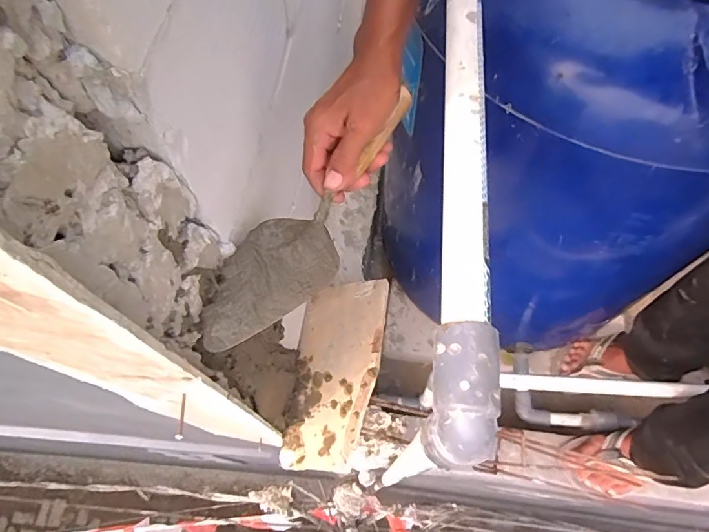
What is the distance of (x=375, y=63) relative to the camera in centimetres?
40.3

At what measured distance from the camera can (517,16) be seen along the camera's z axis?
497 mm

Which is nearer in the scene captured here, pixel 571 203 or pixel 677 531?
pixel 571 203

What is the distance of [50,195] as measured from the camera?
225 millimetres

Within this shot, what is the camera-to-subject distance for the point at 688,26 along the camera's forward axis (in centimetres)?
45.4

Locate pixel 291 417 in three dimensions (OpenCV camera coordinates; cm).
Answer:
(-10.9, 26.2, 80.6)

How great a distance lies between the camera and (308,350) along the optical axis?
0.856m

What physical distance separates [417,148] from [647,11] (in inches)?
13.65

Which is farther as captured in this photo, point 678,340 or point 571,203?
point 678,340

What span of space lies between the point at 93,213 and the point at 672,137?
0.529 m

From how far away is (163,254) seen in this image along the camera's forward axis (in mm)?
334

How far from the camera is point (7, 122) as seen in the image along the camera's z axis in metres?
0.195

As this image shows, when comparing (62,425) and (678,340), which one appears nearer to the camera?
(678,340)

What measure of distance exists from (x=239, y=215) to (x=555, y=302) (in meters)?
0.721

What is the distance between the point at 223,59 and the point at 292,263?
0.182 meters

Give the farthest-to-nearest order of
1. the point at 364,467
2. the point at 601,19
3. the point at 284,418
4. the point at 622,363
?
the point at 622,363 → the point at 364,467 → the point at 284,418 → the point at 601,19

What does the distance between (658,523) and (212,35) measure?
4.788ft

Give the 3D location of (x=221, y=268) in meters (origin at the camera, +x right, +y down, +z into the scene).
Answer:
(-0.122, 0.003, 0.426)

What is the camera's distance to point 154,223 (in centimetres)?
31.9

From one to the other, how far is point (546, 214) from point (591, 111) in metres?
0.180

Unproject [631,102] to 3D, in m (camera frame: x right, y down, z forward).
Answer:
(0.285, -0.168, 0.479)

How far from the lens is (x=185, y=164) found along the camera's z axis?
1.068 ft

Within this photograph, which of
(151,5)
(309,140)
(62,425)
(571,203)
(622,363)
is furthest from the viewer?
(62,425)
